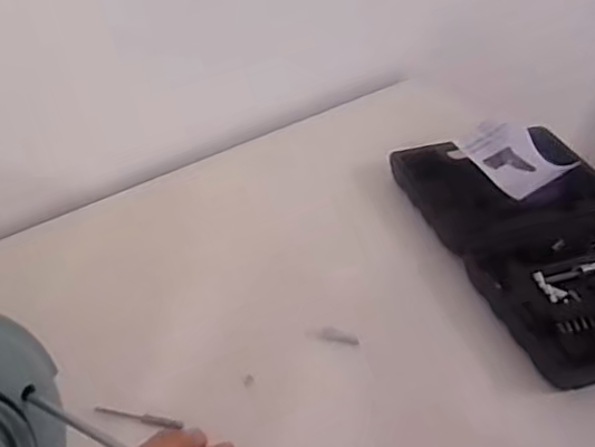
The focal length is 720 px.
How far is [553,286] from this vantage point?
2.233ft

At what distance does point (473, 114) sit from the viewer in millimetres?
1540

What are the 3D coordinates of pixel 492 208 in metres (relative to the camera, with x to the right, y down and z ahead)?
(0.210, -0.017, 0.776)

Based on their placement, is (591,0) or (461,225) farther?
(591,0)

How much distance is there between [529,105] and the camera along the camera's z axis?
1.52 metres

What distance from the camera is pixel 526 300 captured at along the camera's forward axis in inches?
26.35

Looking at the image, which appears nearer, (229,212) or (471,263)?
(471,263)

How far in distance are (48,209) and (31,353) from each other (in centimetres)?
40.4

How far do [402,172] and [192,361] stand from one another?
329 millimetres

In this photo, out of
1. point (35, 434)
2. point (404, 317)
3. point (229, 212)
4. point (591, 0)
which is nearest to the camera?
point (35, 434)

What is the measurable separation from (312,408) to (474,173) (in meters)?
0.33

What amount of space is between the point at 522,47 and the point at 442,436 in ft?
3.57

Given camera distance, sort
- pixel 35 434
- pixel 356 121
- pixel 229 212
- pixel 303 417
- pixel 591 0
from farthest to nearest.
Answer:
pixel 591 0, pixel 356 121, pixel 229 212, pixel 303 417, pixel 35 434

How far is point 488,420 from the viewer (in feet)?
1.95

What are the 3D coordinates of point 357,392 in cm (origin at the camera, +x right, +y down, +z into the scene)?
(5.1, 14.2, 61.7)

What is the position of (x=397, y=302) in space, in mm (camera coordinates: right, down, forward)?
(94, 73, 678)

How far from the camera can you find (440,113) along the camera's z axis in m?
1.06

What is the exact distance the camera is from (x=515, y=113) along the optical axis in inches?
60.31

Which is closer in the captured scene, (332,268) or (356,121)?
(332,268)

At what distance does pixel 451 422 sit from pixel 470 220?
257 millimetres

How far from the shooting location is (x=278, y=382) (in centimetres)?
61.7

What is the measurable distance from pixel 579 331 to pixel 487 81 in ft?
3.24

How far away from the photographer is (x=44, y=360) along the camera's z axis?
445 millimetres
